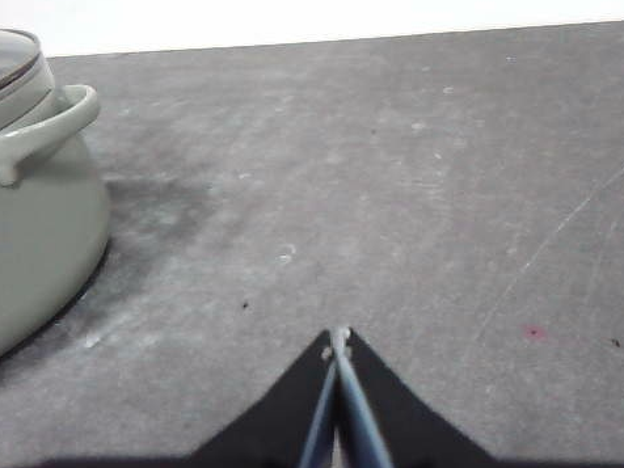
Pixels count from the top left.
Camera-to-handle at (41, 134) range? 0.286 metres
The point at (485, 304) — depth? 0.313 metres
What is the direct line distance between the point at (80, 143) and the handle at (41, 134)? 0.069 metres
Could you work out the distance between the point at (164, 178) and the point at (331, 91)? 0.213 metres
